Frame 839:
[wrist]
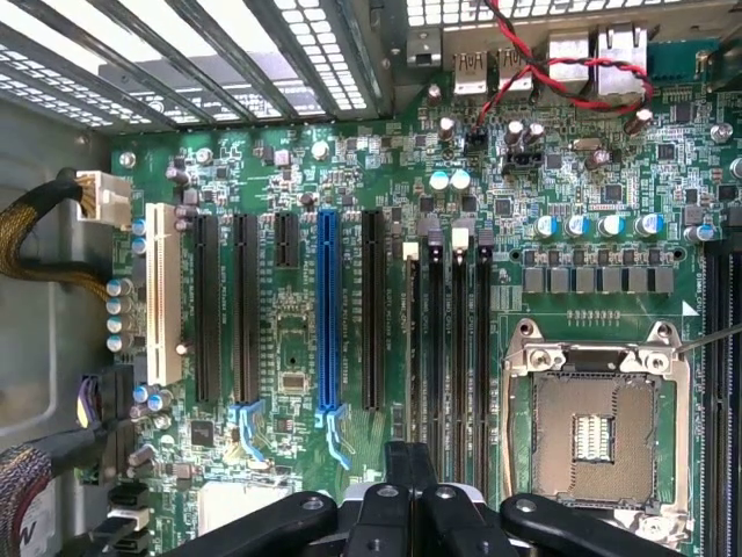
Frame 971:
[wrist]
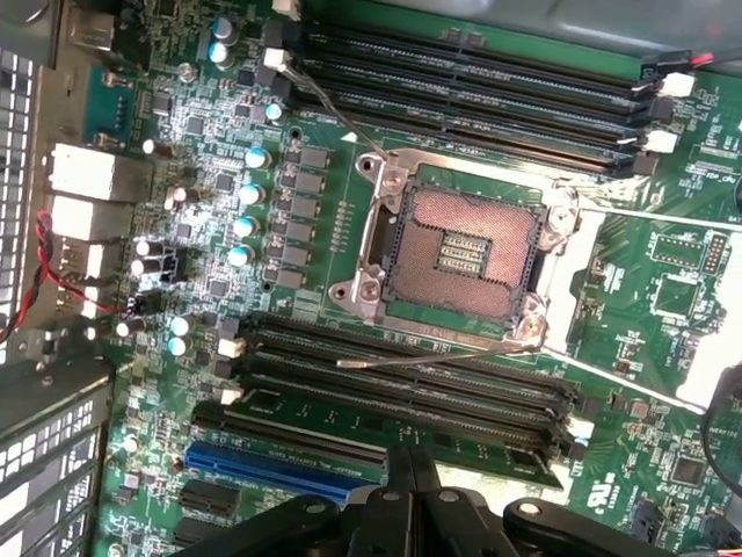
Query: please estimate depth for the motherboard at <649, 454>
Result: 8.0 inches from the camera.
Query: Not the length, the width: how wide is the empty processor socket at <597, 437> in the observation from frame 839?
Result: Maybe 1.9 inches.
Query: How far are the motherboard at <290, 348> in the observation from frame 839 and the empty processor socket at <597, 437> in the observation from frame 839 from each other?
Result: approx 5.7 inches
